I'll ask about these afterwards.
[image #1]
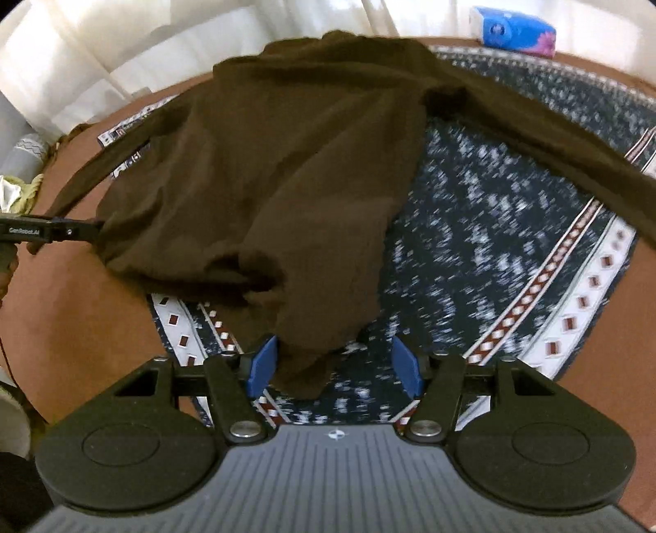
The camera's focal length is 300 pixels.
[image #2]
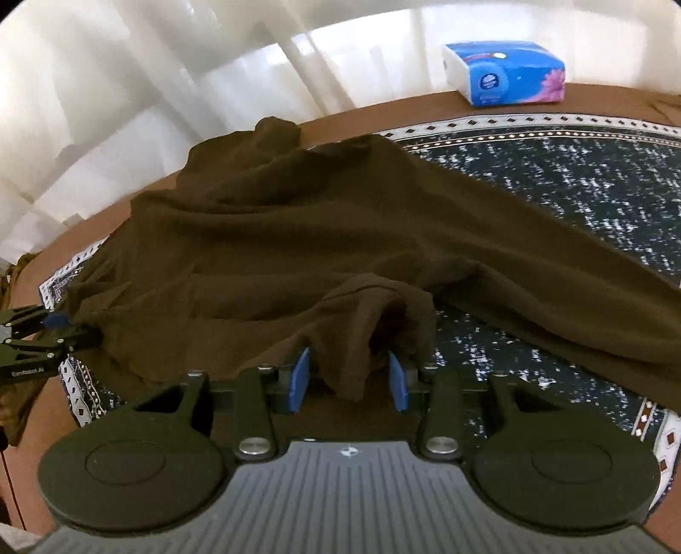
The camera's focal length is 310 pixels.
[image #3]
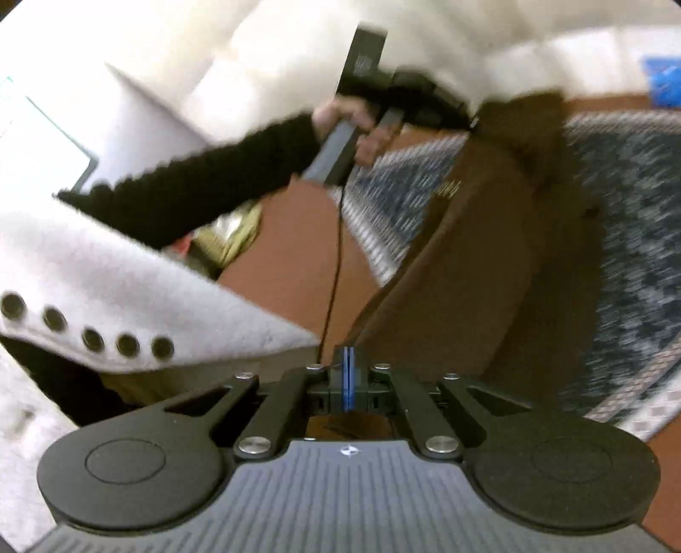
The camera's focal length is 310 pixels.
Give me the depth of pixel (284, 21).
527 millimeters.
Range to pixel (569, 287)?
252 millimeters.
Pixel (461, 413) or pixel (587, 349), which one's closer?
Pixel (461, 413).
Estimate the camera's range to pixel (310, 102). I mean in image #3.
754 millimeters.
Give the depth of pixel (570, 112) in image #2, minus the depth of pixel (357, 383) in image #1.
106 millimeters.
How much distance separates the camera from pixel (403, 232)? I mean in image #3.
481 millimeters.
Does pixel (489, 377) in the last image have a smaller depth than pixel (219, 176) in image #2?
Yes.
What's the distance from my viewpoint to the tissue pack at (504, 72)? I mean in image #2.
265 millimeters.
